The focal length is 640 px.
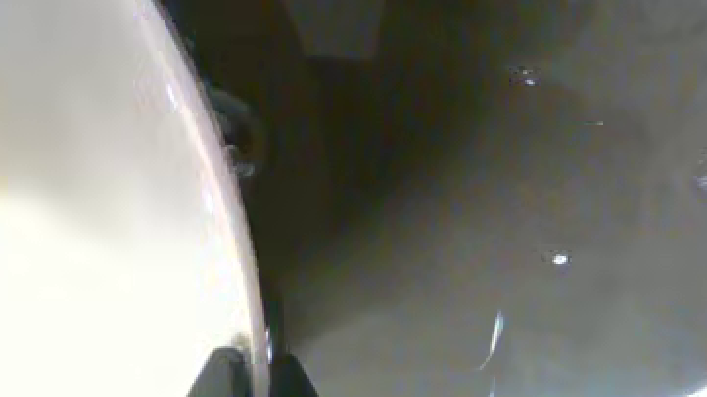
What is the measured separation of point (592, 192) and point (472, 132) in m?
0.017

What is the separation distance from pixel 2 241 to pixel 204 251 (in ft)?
0.117

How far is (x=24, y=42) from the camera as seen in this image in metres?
0.087

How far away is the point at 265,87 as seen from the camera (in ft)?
0.289

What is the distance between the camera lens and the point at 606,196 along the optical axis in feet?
0.290

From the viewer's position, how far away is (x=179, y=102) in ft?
0.286

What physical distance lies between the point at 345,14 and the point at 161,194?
3.8cm

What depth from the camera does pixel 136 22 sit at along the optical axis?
0.273 feet

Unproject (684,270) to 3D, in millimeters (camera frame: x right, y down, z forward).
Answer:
(42, 9, 91)

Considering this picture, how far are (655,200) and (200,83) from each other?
62 mm

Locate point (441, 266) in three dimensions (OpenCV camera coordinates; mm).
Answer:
(12, 10, 95)

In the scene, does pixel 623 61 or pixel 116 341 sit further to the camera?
pixel 116 341

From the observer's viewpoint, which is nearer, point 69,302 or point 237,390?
point 237,390

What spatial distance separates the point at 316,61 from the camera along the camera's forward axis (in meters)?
0.085

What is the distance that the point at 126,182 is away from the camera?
0.093m

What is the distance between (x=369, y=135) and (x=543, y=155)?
0.023 metres

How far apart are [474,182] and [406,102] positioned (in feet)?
0.047

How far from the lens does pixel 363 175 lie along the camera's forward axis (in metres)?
0.091

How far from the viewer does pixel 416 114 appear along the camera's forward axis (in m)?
0.087

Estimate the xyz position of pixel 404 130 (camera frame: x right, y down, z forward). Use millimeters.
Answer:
(7, -9, 88)
